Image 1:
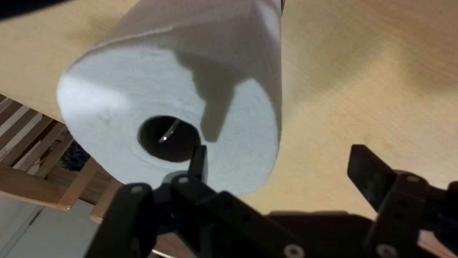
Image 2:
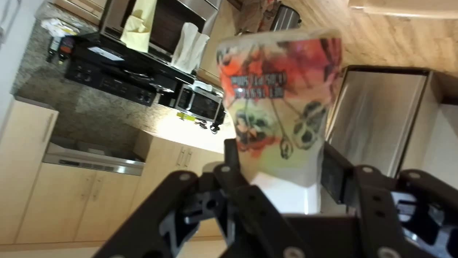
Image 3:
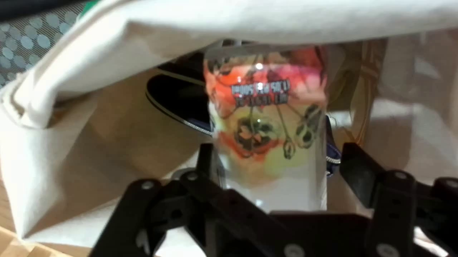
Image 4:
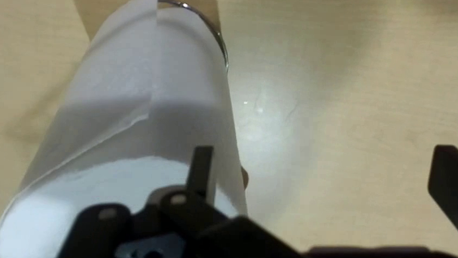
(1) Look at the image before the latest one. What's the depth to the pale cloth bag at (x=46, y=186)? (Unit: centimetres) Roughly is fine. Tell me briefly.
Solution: Close to 12 centimetres.
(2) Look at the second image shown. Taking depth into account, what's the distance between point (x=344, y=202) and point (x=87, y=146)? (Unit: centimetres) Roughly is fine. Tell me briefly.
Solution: Just about 247 centimetres.
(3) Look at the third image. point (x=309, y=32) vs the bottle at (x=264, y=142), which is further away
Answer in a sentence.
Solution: That would be the bottle at (x=264, y=142).
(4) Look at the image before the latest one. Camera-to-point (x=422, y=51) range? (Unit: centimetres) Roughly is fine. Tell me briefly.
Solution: Somewhere near 17 centimetres.
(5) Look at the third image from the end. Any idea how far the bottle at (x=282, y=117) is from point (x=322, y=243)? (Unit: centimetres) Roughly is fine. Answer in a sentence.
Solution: I'd say 5 centimetres.
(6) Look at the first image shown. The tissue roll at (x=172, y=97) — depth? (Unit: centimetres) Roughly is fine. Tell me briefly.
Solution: Roughly 14 centimetres.
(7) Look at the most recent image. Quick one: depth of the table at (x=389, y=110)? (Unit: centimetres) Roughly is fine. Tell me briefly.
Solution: 52 centimetres, roughly.
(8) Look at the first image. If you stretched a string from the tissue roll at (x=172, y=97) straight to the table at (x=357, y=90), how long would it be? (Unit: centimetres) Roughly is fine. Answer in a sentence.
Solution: They're about 39 centimetres apart.
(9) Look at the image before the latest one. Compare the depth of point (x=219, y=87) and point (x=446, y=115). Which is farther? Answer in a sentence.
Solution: Point (x=446, y=115) is the more distant one.
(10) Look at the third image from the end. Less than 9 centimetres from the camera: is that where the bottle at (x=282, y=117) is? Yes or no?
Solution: No
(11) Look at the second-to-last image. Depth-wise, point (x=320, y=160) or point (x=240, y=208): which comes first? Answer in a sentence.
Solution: That would be point (x=240, y=208).
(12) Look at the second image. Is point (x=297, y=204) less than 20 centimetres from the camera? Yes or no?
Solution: Yes
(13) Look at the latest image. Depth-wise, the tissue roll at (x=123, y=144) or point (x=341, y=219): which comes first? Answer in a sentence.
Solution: The tissue roll at (x=123, y=144) is nearer.
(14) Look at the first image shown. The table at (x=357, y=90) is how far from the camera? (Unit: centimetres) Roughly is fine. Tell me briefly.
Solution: About 44 centimetres from the camera.
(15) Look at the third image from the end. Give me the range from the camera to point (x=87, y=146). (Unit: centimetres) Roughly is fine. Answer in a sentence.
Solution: I'd estimate 225 centimetres.
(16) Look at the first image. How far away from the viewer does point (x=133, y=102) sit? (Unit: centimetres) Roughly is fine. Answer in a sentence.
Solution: It's 15 centimetres away.
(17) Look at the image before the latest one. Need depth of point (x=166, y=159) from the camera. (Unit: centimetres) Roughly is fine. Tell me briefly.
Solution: About 23 centimetres from the camera.
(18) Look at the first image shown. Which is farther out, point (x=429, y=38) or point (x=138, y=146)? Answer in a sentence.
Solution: It's point (x=429, y=38).
